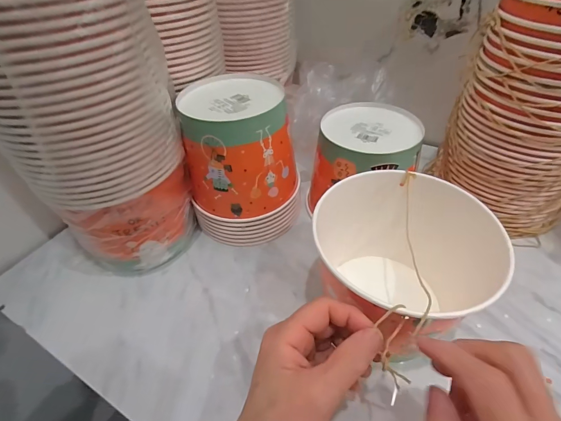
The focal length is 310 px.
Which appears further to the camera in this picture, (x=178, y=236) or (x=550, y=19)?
(x=178, y=236)

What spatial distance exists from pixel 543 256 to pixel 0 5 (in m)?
0.58

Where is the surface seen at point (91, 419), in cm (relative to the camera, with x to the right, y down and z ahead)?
(-43.0, 47.4, 70.6)

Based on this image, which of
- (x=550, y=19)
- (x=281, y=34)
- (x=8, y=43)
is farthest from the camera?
(x=281, y=34)

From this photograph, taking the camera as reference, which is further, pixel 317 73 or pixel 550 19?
pixel 317 73

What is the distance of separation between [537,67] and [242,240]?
384 mm

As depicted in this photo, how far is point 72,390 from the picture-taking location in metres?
0.63

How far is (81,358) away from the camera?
34.1 cm

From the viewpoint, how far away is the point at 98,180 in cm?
30.2

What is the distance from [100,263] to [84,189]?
153mm

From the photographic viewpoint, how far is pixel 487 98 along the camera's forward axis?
0.36 m

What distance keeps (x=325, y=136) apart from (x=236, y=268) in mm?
206

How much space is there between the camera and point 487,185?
1.316ft

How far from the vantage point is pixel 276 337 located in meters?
0.22

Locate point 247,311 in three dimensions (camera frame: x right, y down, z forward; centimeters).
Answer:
(-3.9, 12.0, 36.9)

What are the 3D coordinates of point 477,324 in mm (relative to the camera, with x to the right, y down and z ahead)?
(219, 127, 346)

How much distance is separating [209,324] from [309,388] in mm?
192

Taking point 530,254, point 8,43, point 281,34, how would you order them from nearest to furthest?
point 8,43, point 530,254, point 281,34

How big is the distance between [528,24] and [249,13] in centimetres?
34.4

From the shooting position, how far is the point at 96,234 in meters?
0.36

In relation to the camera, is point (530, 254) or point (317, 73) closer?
point (530, 254)

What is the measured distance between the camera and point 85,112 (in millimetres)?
256

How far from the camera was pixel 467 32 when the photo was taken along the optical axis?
0.47m
